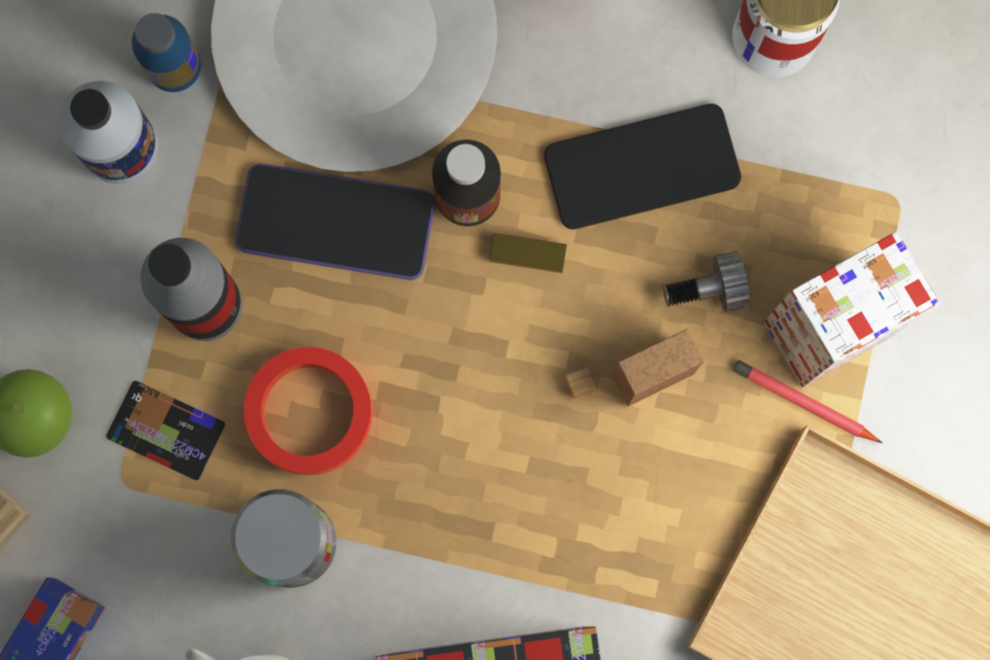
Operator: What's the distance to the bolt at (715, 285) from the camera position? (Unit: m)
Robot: Around 1.7 metres.
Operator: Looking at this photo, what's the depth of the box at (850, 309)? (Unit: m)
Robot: It's roughly 1.5 metres from the lens.
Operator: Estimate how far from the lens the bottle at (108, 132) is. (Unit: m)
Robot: It's about 1.6 metres away.
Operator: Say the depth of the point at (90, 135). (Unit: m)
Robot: Close to 1.6 metres.
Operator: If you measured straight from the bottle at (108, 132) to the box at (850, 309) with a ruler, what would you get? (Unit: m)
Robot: roughly 0.6 metres
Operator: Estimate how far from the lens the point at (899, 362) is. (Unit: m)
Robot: Close to 1.7 metres.
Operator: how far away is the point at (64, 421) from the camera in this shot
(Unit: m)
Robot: That's 1.7 metres.
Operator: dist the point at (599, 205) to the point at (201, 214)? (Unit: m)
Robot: Approximately 0.3 metres.
